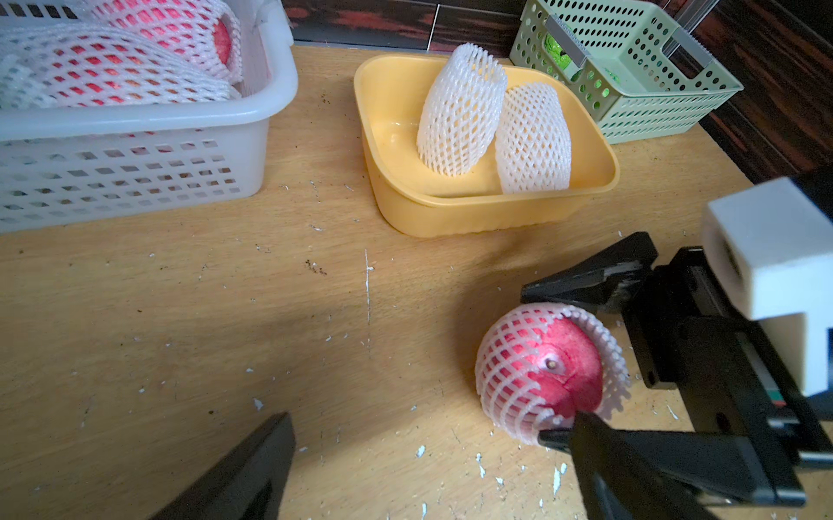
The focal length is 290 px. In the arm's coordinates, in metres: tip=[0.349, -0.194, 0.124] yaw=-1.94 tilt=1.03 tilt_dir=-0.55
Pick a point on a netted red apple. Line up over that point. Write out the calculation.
Netted red apple: pixel (556, 373)
Where the gripper would land: (378, 439)
Offset right in the picture ≈ 0.083 m
Offset up in the picture ≈ 0.028 m
Picture right, in the arm's axes = (cos(yaw), sin(yaw)) = (cos(-1.94), sin(-1.94)) = (-0.361, -0.933)
Picture up, in the arm's axes = (-sin(yaw), cos(yaw)) = (0.933, -0.361)
Move = offset right · picture right + offset up · picture up = 0.083 · (-0.361, -0.933) + 0.028 · (0.933, -0.361) = (-0.004, -0.088) m
Goal = tip + move = (0.349, -0.194) + (-0.004, -0.088) = (0.345, -0.282) m
Distance to move = √((-0.004)² + (-0.088)²) = 0.088 m
Lined up before moving (within 0.02 m)? 0.088 ≥ 0.02, so no
